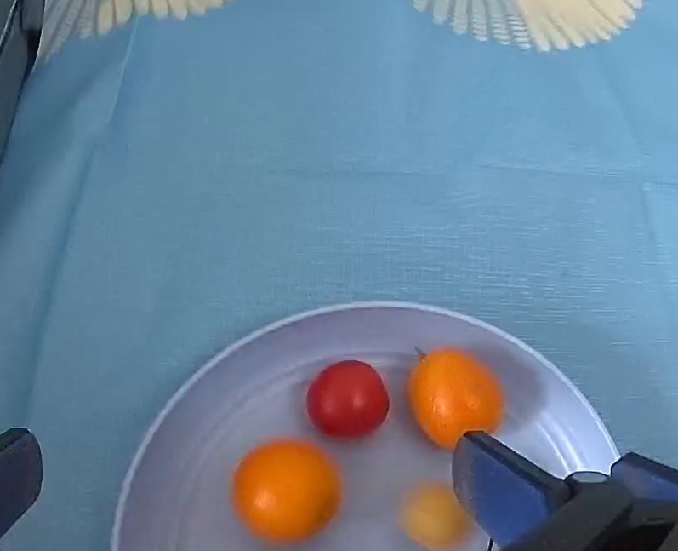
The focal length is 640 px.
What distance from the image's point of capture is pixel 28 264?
26.7 centimetres

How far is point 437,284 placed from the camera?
0.949 ft

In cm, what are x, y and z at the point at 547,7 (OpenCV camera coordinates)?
(15.3, -18.8, 40.5)

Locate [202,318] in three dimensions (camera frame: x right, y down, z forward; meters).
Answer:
(-0.059, 0.018, 0.270)

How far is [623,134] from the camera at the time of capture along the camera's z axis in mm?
350

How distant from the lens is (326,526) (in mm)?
225

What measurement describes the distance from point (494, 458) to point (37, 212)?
0.248 m

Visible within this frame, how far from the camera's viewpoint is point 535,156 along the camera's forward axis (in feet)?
1.099

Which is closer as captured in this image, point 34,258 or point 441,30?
point 34,258

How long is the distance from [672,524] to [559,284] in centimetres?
21.9

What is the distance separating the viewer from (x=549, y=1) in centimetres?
40.7

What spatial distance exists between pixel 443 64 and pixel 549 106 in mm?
69

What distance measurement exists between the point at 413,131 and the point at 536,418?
0.169 m

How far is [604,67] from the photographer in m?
0.379

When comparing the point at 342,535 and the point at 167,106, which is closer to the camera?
the point at 342,535

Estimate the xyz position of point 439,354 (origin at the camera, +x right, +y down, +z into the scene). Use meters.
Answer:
(0.039, 0.030, 0.241)

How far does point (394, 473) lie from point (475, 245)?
120 mm

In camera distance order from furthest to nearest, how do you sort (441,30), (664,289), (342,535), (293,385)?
(441,30)
(664,289)
(293,385)
(342,535)

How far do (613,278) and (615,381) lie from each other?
0.180 ft

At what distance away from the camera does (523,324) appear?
284mm

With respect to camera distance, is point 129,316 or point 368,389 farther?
point 129,316

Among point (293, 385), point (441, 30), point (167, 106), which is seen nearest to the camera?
point (293, 385)

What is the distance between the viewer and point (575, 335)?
28.2cm
